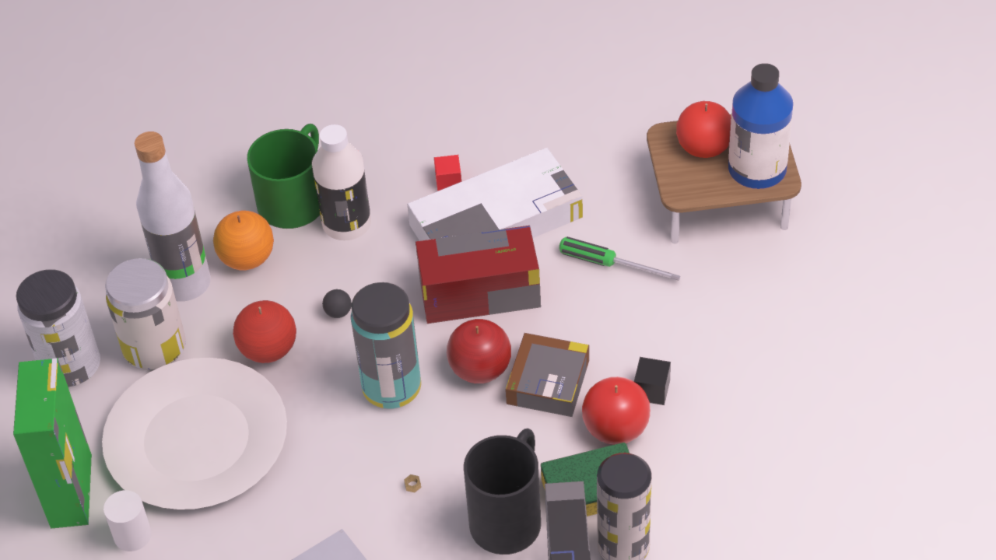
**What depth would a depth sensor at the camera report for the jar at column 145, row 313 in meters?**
2.13

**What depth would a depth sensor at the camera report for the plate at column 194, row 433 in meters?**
2.15

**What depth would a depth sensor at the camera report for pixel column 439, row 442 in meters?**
2.13

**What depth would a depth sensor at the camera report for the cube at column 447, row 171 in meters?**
2.34

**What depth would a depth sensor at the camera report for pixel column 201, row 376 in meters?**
2.19

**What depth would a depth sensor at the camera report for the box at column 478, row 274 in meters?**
2.19

